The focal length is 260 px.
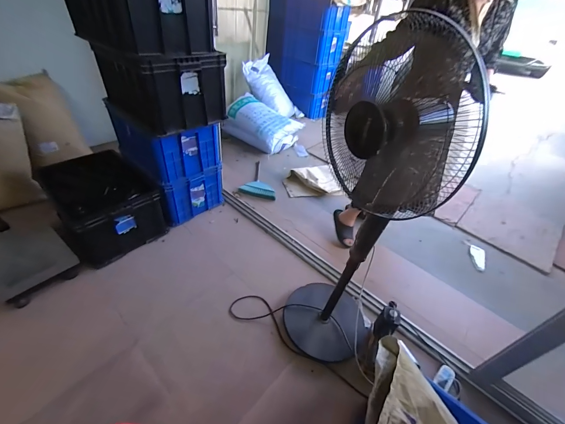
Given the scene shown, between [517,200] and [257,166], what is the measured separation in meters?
2.001

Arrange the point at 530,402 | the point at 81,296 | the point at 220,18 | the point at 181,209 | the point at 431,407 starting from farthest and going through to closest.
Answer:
the point at 220,18
the point at 181,209
the point at 81,296
the point at 530,402
the point at 431,407

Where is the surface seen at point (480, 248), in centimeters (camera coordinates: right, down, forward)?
(122.4, 22.4, 161.4)

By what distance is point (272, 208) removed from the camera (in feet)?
5.799

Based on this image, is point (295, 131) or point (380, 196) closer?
point (380, 196)

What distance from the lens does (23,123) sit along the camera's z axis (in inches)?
55.17

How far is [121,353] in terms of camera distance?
1.035 m

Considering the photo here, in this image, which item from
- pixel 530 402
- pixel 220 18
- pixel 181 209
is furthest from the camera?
pixel 220 18

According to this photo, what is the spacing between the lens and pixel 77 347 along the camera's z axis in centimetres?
96.1

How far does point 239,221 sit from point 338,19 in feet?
6.553

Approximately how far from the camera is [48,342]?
0.903 metres

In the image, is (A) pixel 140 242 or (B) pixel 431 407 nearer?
(B) pixel 431 407

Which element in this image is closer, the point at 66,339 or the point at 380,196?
the point at 380,196

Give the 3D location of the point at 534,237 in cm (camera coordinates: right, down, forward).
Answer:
(163.9, 16.1, 170.2)

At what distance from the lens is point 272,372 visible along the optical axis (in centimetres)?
97.2

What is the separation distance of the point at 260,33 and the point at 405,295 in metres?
2.435

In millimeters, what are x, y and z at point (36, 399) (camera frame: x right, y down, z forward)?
(-822, 623, 849)

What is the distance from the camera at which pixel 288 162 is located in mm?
2090

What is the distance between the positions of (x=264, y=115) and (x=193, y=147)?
1010 mm

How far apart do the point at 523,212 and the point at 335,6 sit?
2149 mm

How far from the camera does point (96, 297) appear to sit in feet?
3.589

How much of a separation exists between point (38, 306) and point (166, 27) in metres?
1.229

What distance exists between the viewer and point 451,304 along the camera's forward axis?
1265mm
